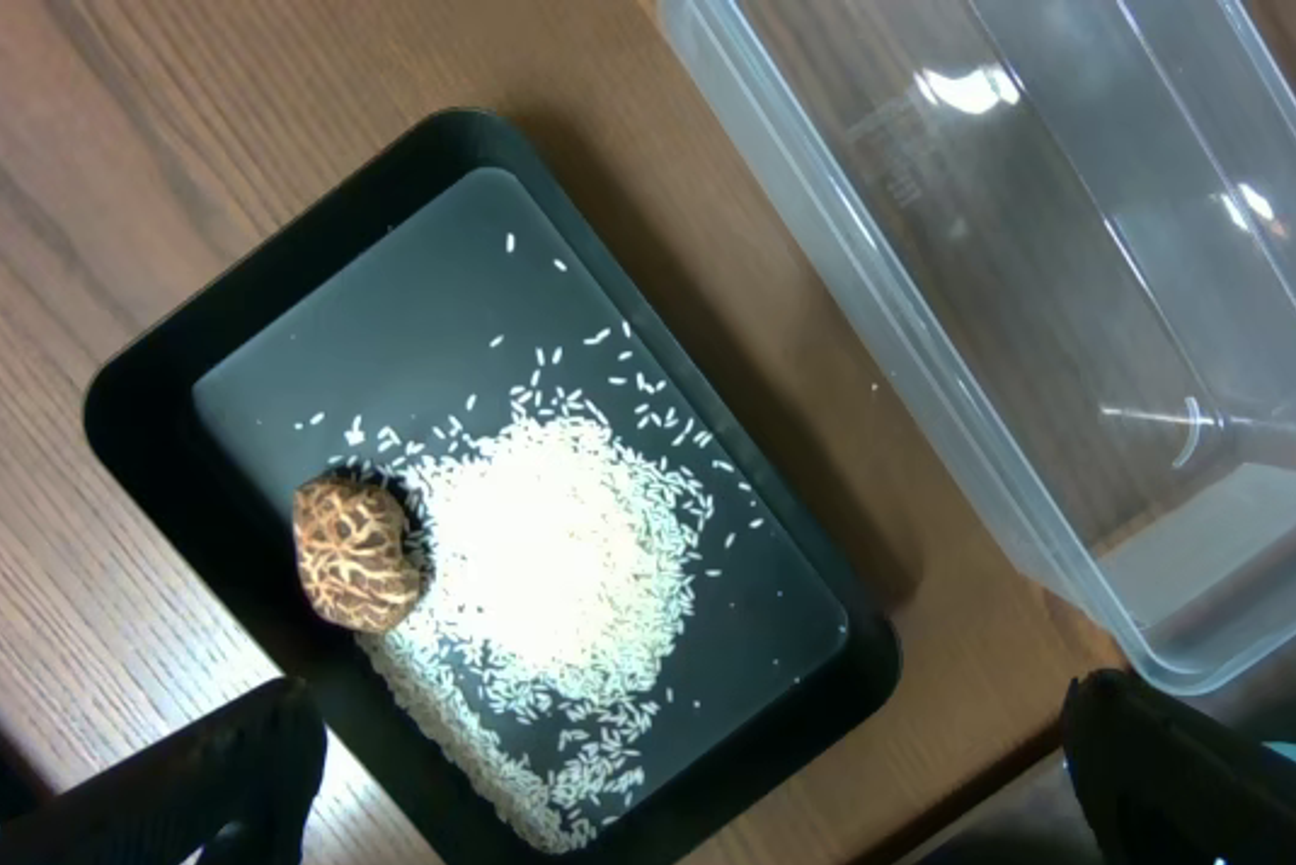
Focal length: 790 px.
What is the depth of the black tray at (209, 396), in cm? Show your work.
Real span ≈ 28.5 cm
Edge pixels: (269, 242), (717, 827)
Span in the image = √((717 − 269)² + (827 − 242)²) = 737 px
Depth = focal length × real span / span in the image = 790 × 28.5 / 737 = 30.5 cm
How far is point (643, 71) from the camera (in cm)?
31.6
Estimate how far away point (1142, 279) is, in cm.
33.2
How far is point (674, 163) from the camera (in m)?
0.319
